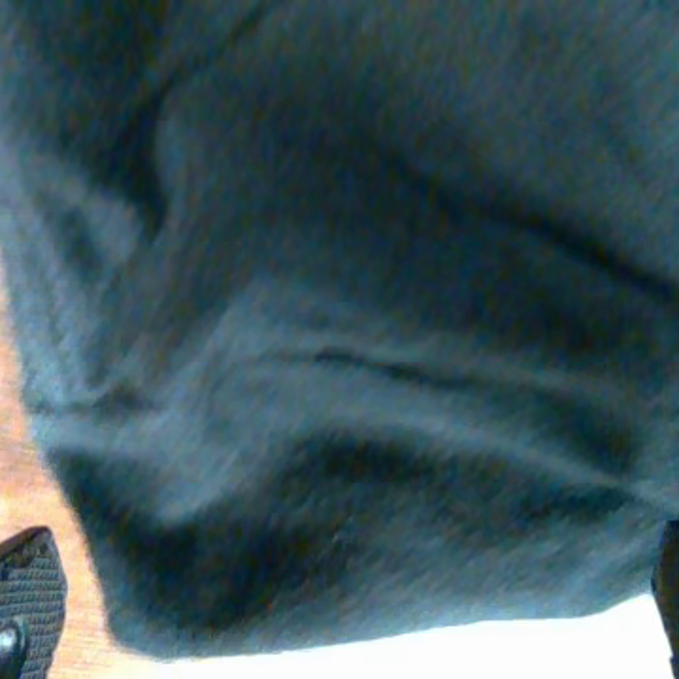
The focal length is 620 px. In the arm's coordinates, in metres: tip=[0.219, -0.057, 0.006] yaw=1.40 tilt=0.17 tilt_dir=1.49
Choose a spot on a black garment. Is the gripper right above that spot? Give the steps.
Black garment: pixel (485, 276)
Spot straight below the gripper: (344, 493)
Gap right in the image ≈ 0.024 m
Gap up in the image ≈ 0.039 m
Image right, in the arm's axes = (cos(yaw), sin(yaw)) = (cos(1.40), sin(1.40)) = (0.170, 0.985)
Image up, in the arm's axes = (-sin(yaw), cos(yaw)) = (-0.985, 0.170)
Move = gap right × image right + gap up × image up = 0.024 × (0.170, 0.985) + 0.039 × (-0.985, 0.170) = (-0.034, 0.030) m
Goal = tip + move = (0.219, -0.057) + (-0.034, 0.030) = (0.185, -0.027) m
Length of the move = √((-0.034)² + 0.030²) = 0.045 m
Lined up (within 0.02 m)? 0.045 ≥ 0.02, so no
